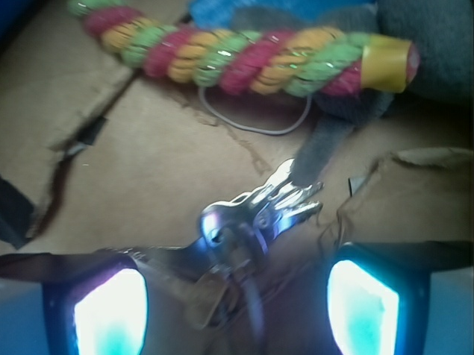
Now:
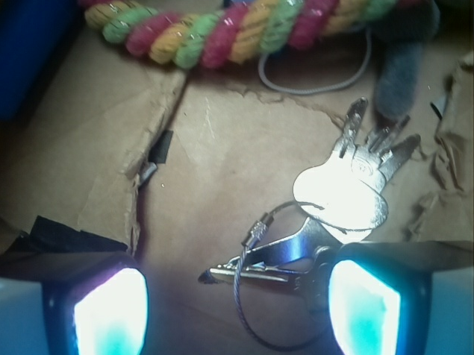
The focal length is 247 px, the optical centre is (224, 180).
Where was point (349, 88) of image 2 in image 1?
[281, 136]
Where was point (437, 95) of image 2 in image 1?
[359, 173]
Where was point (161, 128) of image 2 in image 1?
[95, 115]
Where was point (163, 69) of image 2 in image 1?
[116, 58]
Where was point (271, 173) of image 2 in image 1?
[182, 188]
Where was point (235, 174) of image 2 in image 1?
[151, 178]
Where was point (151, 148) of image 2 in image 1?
[81, 130]
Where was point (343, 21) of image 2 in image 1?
[264, 88]
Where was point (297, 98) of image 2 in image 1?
[231, 128]
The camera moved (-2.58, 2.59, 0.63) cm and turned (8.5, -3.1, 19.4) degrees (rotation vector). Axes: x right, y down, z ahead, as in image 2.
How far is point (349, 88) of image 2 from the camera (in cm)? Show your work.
Same point in image 1: (281, 136)
Lens distortion: small
Without the rotation = (281, 136) rotated by (-8.5, 3.1, -19.4) degrees = (282, 154)
Shift in x = 282 - 349 = -67 px
Pixels from centre = 282 - 224 = 58 px
Depth = (focal length * move right - pixels from centre * move ahead) / shift = (247 * (-2.58) - 58 * 0.63) / (-67) = (-637.26 - 36.54) / (-67) = -673.8 / (-67) = 10.1 cm
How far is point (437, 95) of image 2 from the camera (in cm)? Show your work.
Same point in image 1: (359, 173)
Lens distortion: too large to triangulate
Depth by eye: about 8.9 cm
